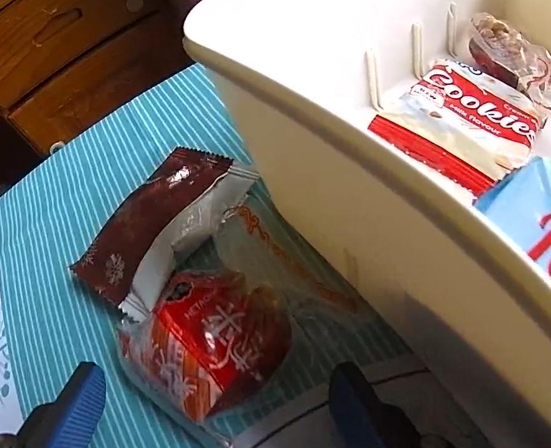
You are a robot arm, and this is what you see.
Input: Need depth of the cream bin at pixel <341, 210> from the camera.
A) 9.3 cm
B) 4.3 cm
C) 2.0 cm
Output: A) 9.3 cm
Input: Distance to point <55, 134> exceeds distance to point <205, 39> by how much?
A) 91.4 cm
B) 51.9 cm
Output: B) 51.9 cm
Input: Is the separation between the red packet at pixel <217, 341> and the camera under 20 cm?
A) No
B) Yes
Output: B) Yes
